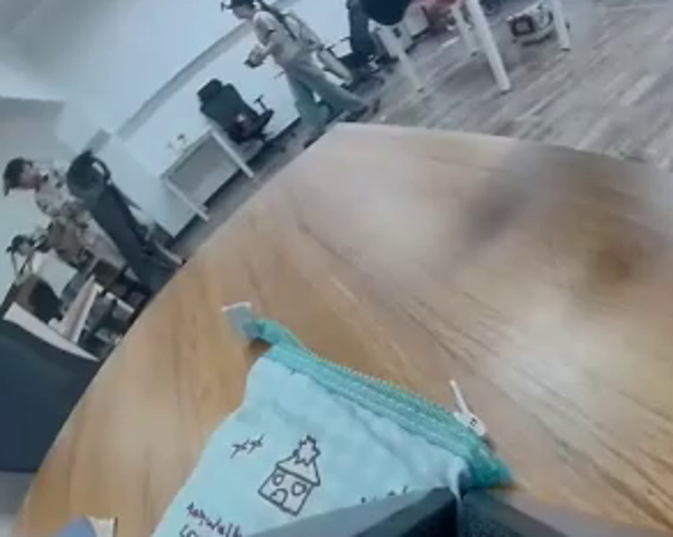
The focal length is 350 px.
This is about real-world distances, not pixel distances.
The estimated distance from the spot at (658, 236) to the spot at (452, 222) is 11 cm.
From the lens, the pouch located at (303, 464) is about 13 cm away.
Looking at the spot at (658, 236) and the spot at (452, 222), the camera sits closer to the spot at (658, 236).
